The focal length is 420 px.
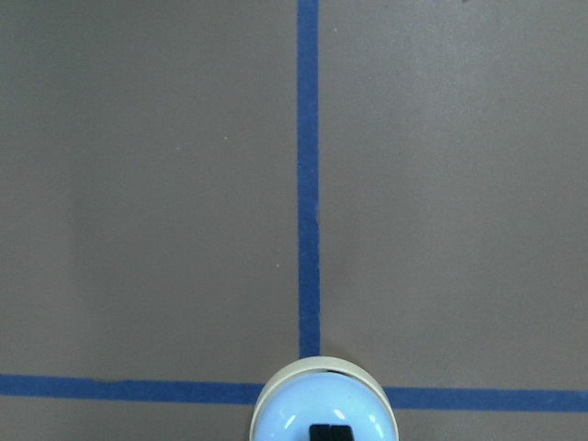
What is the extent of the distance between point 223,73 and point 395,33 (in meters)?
0.083

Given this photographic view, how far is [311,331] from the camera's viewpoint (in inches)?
7.72

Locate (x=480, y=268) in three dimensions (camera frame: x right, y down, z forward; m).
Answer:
(0.085, 0.023, 0.194)

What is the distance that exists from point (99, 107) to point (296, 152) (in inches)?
3.84

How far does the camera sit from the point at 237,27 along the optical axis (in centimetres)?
20.2

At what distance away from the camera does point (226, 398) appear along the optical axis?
19.7cm

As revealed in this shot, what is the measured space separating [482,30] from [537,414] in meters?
0.178

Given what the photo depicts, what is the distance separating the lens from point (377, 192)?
19.7cm

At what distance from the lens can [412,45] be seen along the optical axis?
19.9 centimetres

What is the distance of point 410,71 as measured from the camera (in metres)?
0.198

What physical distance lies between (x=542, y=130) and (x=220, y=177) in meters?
0.151

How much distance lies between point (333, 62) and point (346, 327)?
124 millimetres

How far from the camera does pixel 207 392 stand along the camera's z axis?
197mm

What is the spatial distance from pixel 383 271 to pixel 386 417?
2.42 inches

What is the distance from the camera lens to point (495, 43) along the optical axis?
19.7 cm

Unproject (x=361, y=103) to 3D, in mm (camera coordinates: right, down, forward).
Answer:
(32, -54, 199)

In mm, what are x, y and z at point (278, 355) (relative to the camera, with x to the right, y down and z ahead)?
(-7, 63, 196)

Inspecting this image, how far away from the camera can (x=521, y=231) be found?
194mm
